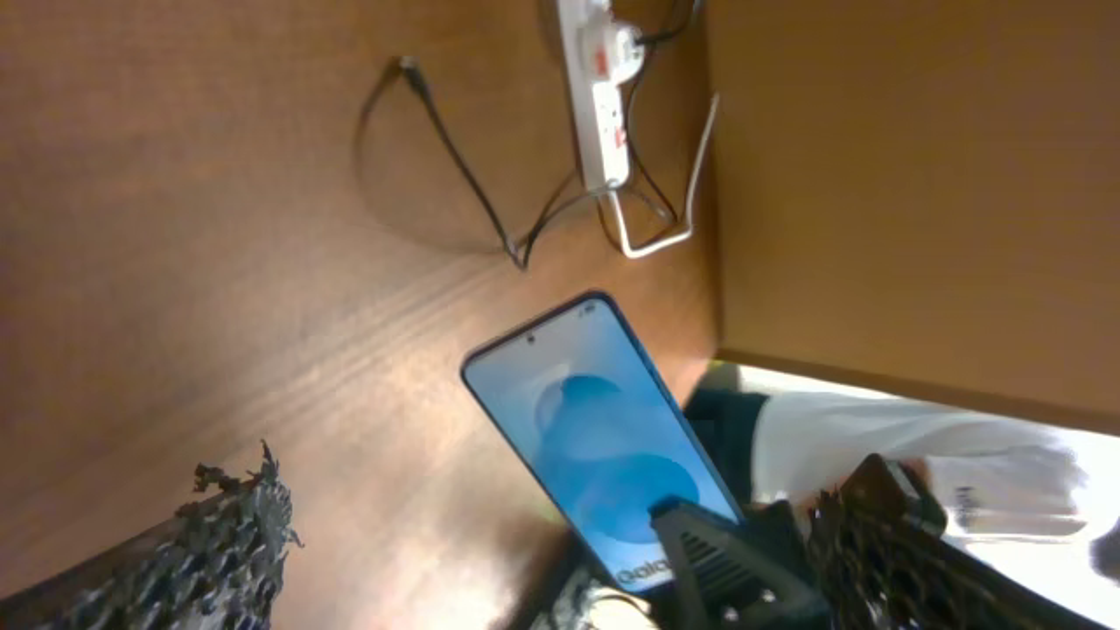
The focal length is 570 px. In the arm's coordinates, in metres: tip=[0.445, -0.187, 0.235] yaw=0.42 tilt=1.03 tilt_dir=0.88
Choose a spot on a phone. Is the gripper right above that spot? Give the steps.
Phone: pixel (569, 391)
Going straight down, the gripper lands at: (56, 370)
Error right in the image ≈ 0.140 m
Error up in the image ≈ -0.011 m
Image right, in the arm's axes = (cos(yaw), sin(yaw)) = (cos(0.42), sin(0.42)) = (0.913, 0.408)
Image up, in the arm's axes = (-sin(yaw), cos(yaw)) = (-0.408, 0.913)
Move = error right × image right + error up × image up = 0.140 × (0.913, 0.408) + (-0.011) × (-0.408, 0.913) = (0.132, 0.047) m
Target = tip + move = (0.445, -0.187) + (0.132, 0.047) = (0.577, -0.140) m
Distance to move = √(0.132² + 0.047²) = 0.140 m
Lined up (within 0.02 m)? 0.140 ≥ 0.02, so no
